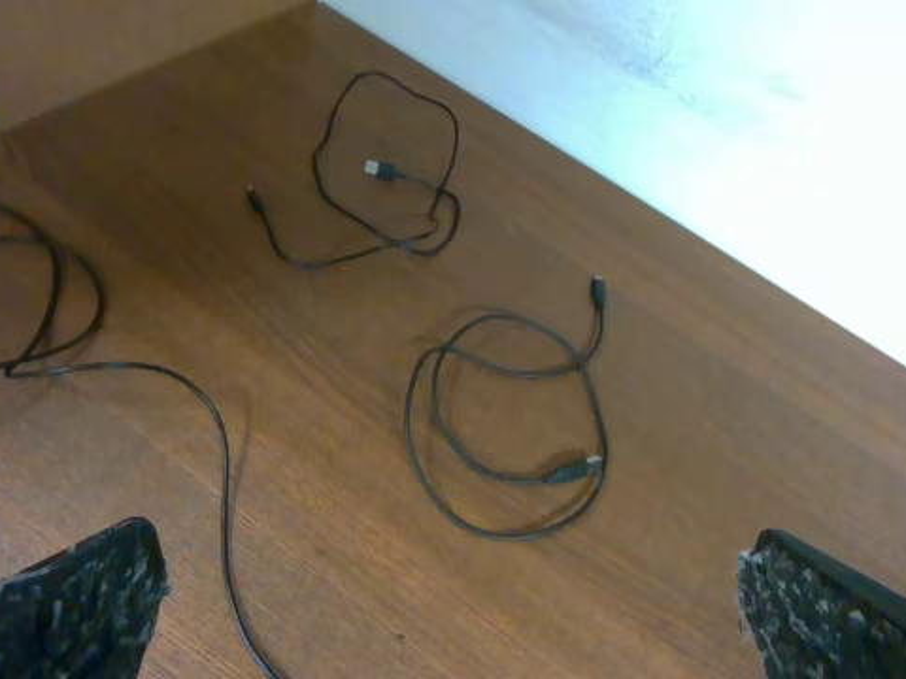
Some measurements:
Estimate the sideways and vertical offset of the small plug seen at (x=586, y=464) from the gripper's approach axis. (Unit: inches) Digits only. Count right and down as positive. (3.5, 8.5)
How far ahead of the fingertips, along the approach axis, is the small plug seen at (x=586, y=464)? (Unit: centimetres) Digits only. 30.6
